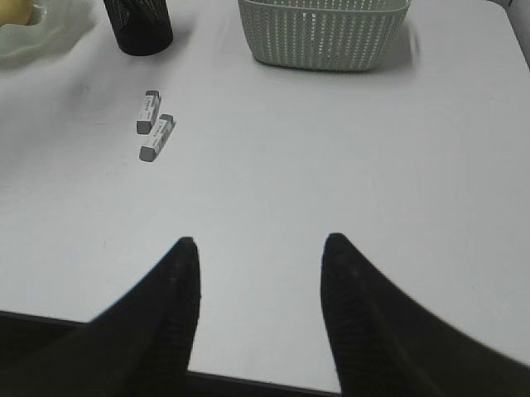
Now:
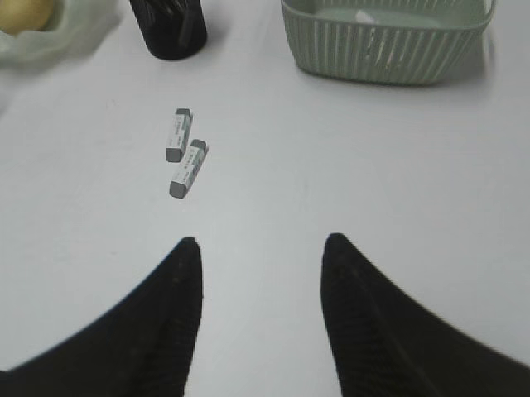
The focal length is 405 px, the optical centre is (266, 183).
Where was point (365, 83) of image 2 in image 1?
[312, 71]
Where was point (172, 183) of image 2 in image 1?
[142, 147]
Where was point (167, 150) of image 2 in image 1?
[138, 122]
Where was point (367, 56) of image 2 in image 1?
[311, 44]
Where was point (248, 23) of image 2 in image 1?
[210, 28]
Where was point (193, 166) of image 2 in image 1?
[162, 134]
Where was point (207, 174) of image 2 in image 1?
[174, 142]
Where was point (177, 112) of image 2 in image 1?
[147, 94]
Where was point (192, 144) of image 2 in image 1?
[161, 117]
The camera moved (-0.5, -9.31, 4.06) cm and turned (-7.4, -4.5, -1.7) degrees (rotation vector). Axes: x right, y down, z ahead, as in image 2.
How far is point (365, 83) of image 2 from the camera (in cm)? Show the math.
In image 1: (312, 71)
Lens distortion: small
Without the rotation = (312, 71) rotated by (7.4, 4.5, 1.7) degrees = (352, 12)
Parallax in y = 12 - 83 = -71 px
Pixels from centre = 12 - 183 = -171 px
Depth = (focal length * move down - pixels from centre * move ahead) / parallax = (405 * (-9.31) - (-171) * 4.06) / (-71) = (-3770.55 - (-694.26)) / (-71) = -3076.29 / (-71) = 43.3 cm
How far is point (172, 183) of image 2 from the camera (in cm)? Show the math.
In image 1: (142, 147)
Lens distortion: small
Without the rotation = (142, 147) rotated by (7.4, 4.5, 1.7) degrees = (176, 91)
Parallax in y = 91 - 183 = -92 px
Pixels from centre = 91 - 183 = -92 px
Depth = (focal length * move down - pixels from centre * move ahead) / parallax = (405 * (-9.31) - (-92) * 4.06) / (-92) = (-3770.55 - (-373.52)) / (-92) = -3397.03 / (-92) = 36.9 cm
